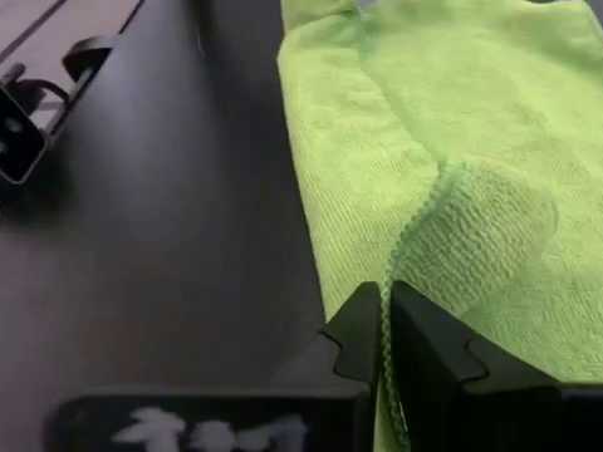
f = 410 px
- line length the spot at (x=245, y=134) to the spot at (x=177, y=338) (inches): 5.2
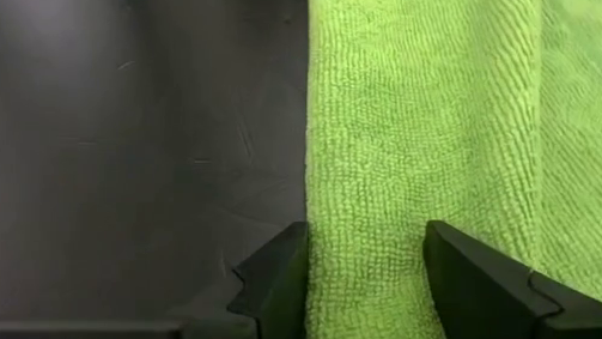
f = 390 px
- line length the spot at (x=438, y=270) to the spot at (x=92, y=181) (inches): 4.3
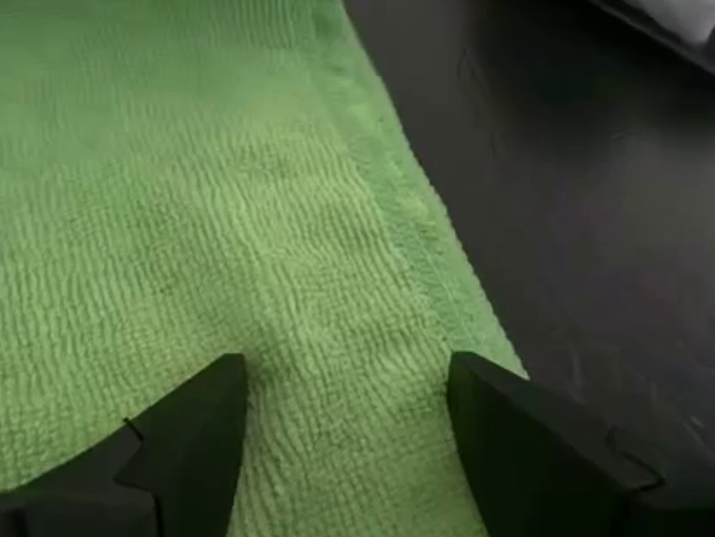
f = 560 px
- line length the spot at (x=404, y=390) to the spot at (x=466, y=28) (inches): 5.6
